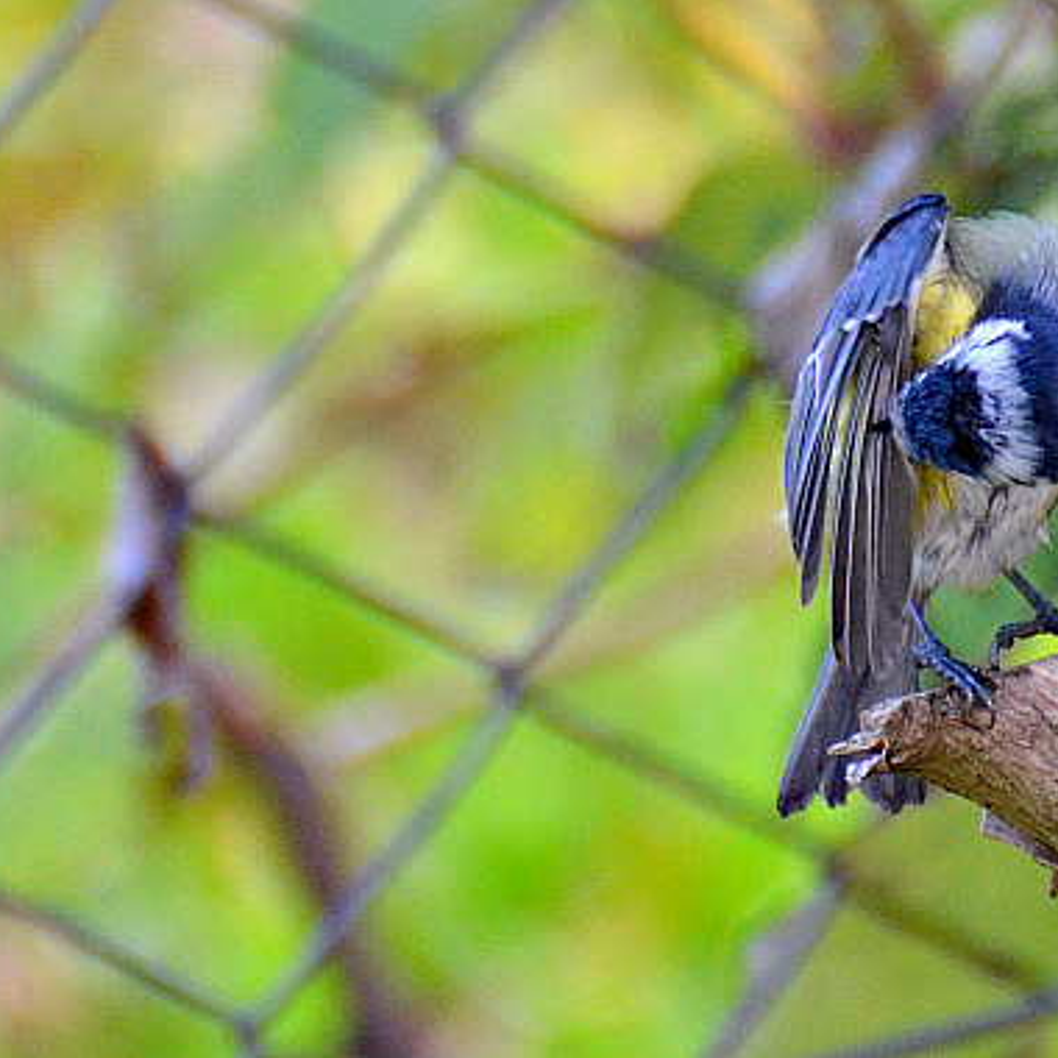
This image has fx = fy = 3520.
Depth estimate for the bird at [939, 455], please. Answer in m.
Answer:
0.525 m or so.
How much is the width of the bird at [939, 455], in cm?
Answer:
Approximately 4.2 cm.
